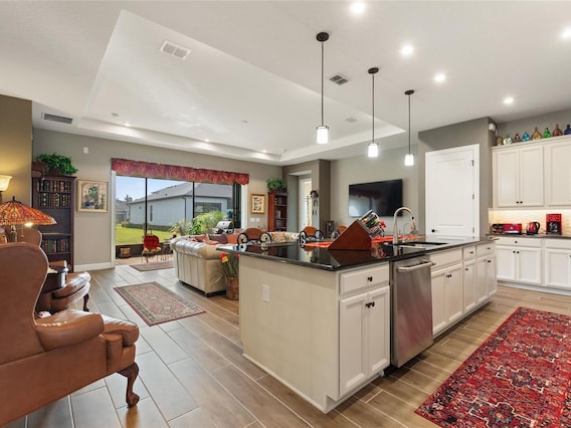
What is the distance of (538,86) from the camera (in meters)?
3.71

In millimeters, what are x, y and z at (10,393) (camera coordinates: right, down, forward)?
(-1249, 817, 1298)

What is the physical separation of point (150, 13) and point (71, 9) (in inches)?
24.8

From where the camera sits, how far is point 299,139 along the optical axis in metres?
7.28

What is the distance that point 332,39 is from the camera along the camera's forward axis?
2728 millimetres

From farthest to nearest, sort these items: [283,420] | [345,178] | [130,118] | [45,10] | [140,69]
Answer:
[345,178] > [130,118] > [140,69] > [45,10] > [283,420]

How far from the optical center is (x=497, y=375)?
6.83ft

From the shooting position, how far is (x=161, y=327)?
3065 mm

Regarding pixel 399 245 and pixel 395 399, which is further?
pixel 399 245

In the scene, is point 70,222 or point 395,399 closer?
point 395,399

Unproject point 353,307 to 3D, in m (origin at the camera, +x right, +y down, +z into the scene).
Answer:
(0.43, 0.59, 1.75)

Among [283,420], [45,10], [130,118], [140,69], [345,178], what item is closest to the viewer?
[283,420]

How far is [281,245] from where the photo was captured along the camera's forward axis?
9.28 feet

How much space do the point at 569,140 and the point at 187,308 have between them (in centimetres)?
618

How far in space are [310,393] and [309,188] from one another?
8.78 m

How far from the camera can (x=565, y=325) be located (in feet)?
9.90

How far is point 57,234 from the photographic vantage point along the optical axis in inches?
213

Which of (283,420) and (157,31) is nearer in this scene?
(283,420)

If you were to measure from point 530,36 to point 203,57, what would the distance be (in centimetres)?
358

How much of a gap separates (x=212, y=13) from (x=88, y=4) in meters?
0.98

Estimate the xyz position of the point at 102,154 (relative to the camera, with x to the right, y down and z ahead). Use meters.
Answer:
(-4.23, -1.38, 6.55)

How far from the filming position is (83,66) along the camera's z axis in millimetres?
3280

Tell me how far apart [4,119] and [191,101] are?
8.64 feet
